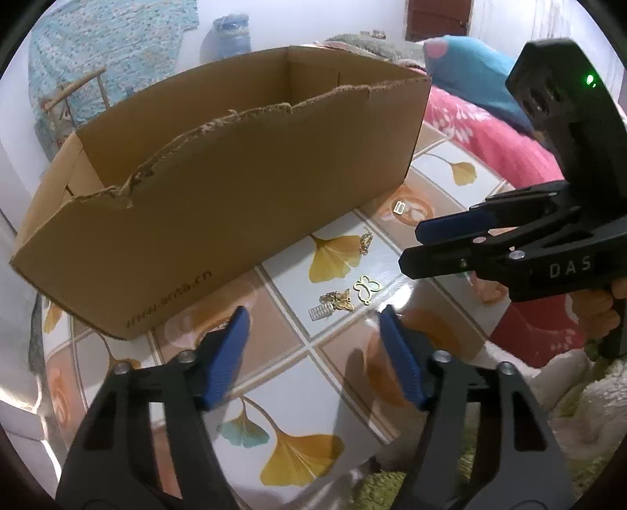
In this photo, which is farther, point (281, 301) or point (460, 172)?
point (460, 172)

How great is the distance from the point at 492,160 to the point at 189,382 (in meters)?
0.42

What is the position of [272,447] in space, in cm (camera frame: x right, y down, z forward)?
(-2.5, 11.3, 10.1)

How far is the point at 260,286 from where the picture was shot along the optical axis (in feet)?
0.54

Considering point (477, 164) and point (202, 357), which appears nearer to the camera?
point (202, 357)

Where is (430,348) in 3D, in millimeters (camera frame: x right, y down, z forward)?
(44, 38, 80)

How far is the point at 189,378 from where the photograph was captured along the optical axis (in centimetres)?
6.5

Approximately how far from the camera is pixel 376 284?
0.17 meters

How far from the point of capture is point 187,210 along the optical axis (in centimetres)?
10.2

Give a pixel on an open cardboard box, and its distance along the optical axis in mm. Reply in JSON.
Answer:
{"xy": [219, 204], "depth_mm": 113}

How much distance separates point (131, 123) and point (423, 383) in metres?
0.34

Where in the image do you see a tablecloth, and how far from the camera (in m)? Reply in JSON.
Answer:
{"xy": [345, 377], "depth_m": 0.128}

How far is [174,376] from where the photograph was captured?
0.06m

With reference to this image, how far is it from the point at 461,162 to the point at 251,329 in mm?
294

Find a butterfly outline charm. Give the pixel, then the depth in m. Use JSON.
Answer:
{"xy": [368, 288], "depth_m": 0.163}

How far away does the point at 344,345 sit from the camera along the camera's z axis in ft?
0.46

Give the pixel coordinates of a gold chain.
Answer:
(366, 243)

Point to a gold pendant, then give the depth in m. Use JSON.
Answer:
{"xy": [340, 300], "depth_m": 0.158}

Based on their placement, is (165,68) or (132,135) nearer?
(132,135)

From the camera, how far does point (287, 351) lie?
0.14 meters

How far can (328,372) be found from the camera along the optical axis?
5.12 inches

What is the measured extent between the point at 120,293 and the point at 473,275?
249 millimetres
